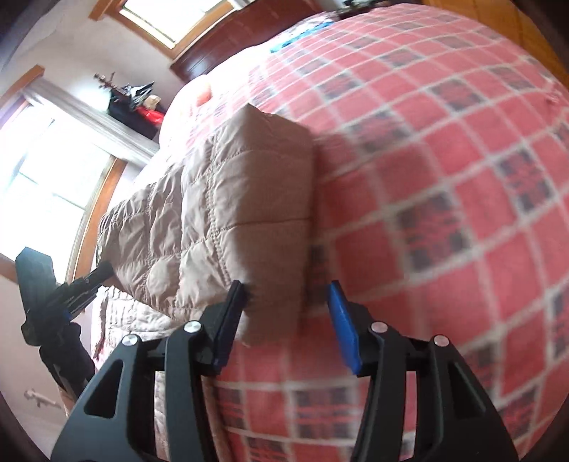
Question: Now find how far point 376,250 is from the jacket located at 248,198. Tell me briefly.
Answer: Somewhere around 2.8 inches.

Question: From where the camera is, is point 170,117 the more distant one compared to the jacket located at 248,198?
Answer: Yes.

Question: how far between point 392,69 and point 170,117
Answer in a sentence.
Answer: It comes to 63.8 inches.

